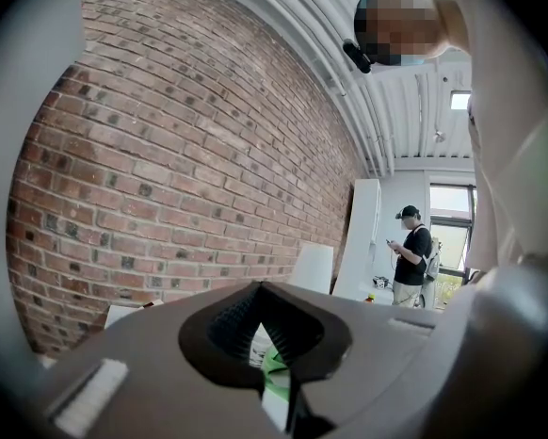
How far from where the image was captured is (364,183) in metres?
1.524

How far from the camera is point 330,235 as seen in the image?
51.89 inches

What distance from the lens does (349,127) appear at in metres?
1.585

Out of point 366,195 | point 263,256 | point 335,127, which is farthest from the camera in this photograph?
point 366,195

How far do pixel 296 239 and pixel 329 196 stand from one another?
1.852 feet

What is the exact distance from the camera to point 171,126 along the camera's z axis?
35.0cm

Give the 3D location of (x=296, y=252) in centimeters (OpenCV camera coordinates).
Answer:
(14.7, 22.2, 93.1)

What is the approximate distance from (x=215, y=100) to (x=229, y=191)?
0.381m

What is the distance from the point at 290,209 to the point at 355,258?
1.129 metres

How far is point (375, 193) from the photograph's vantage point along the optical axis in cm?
143.5

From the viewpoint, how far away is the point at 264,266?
0.732 meters

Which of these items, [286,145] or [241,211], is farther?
[286,145]

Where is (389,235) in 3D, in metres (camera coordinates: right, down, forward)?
(2.185, 0.325, 2.311)

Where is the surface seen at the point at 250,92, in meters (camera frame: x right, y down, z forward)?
(-0.103, -0.610, 0.538)

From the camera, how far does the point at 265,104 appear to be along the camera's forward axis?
1.988 ft

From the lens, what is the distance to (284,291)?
9.1cm

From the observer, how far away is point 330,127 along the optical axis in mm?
1161

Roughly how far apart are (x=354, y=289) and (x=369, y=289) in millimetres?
256

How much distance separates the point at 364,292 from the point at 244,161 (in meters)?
1.719

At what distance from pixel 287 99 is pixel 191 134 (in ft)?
2.189

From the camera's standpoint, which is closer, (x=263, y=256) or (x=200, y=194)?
(x=200, y=194)

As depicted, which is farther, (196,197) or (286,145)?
(286,145)

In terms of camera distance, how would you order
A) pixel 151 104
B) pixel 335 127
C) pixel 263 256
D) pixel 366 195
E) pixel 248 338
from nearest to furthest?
pixel 248 338
pixel 151 104
pixel 263 256
pixel 335 127
pixel 366 195
